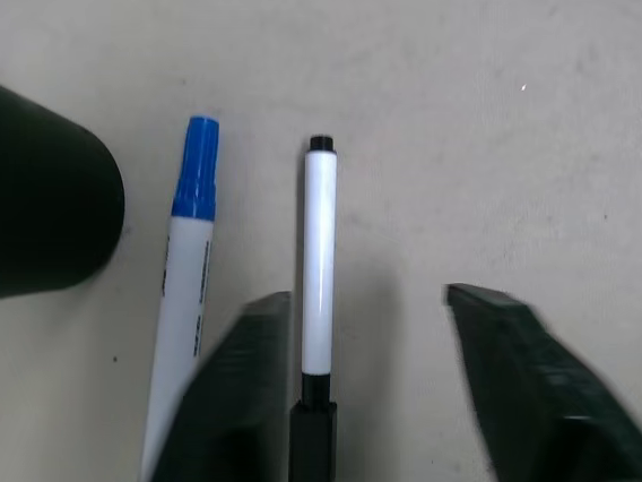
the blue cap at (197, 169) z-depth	12.9 cm
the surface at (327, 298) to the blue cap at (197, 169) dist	5.2 cm
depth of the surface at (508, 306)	8.5 cm
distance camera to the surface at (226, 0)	14.4 cm
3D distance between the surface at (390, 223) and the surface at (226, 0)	8.9 cm
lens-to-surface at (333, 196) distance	12.7 cm
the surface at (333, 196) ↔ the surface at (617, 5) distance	9.7 cm
